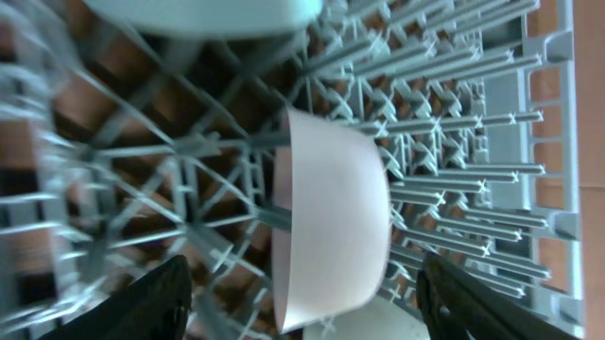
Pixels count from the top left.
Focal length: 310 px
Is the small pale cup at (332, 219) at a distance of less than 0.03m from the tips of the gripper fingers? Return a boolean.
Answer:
false
